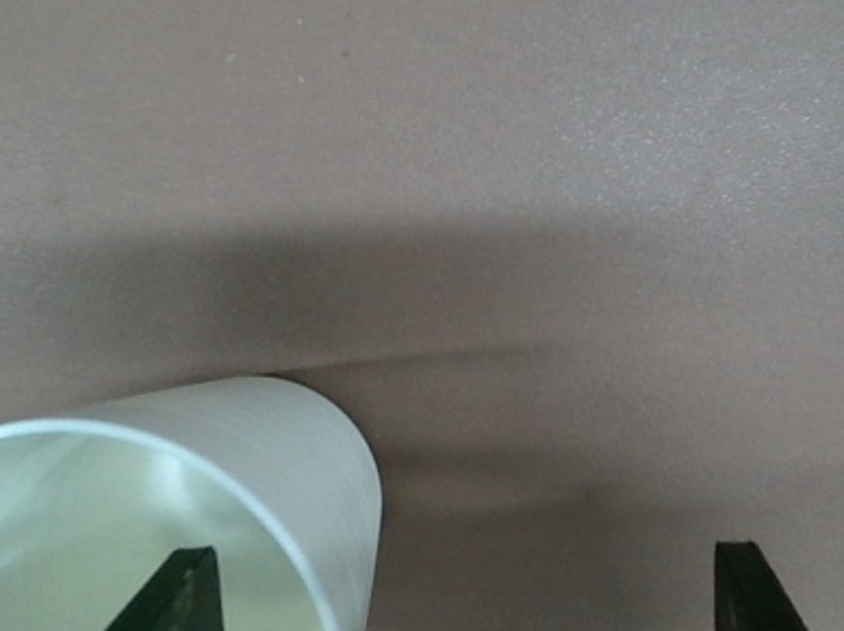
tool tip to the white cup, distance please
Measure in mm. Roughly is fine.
81
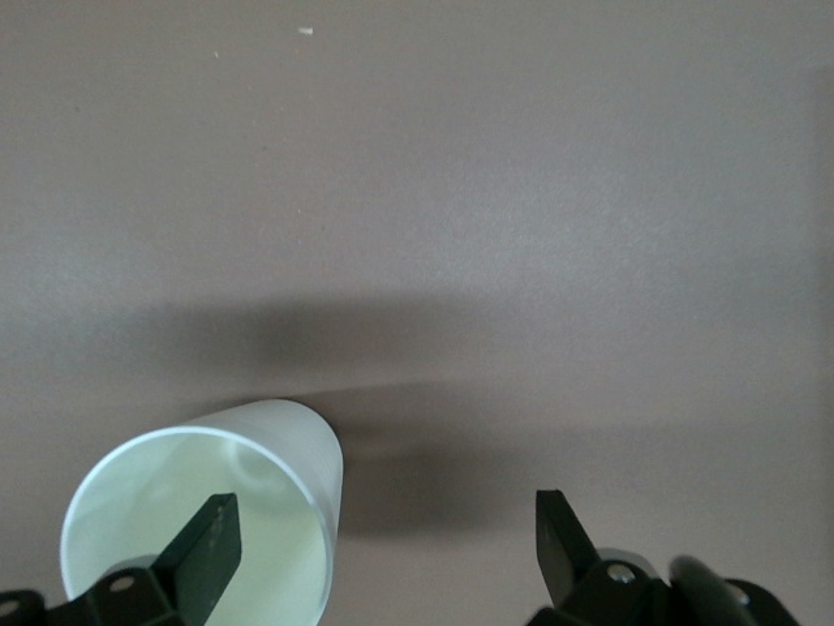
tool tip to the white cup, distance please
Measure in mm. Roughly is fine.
45
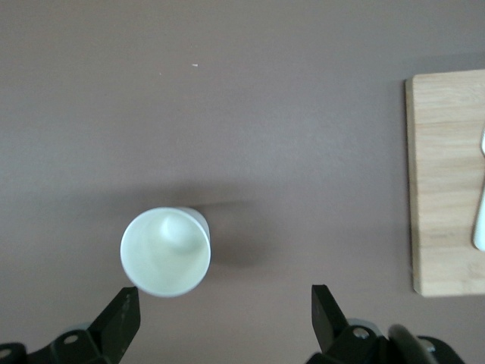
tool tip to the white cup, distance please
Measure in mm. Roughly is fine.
172
